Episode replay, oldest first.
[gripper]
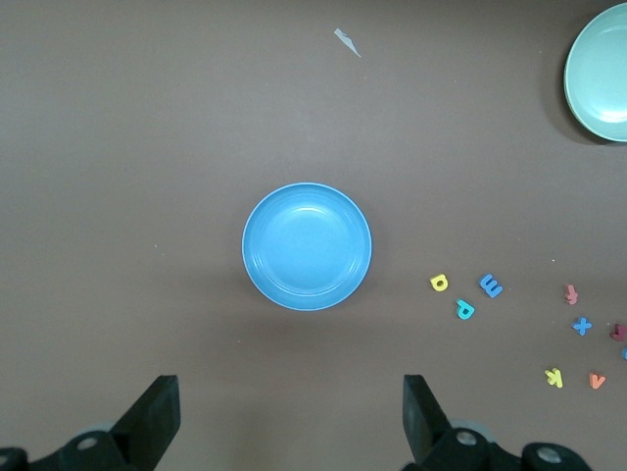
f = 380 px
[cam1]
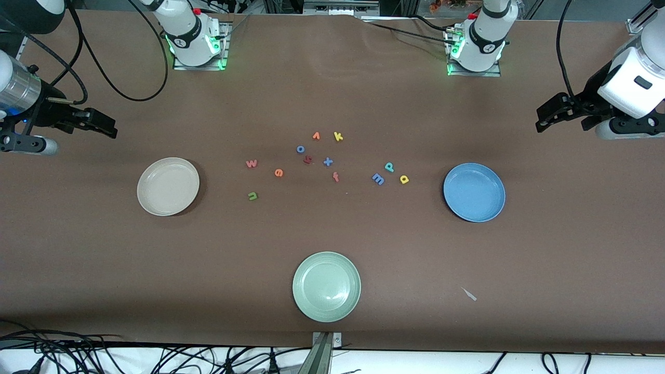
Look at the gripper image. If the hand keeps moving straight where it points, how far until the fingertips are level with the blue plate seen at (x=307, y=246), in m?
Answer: about 0.439 metres
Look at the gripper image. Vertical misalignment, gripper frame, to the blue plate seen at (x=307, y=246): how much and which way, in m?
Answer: up 0.013 metres
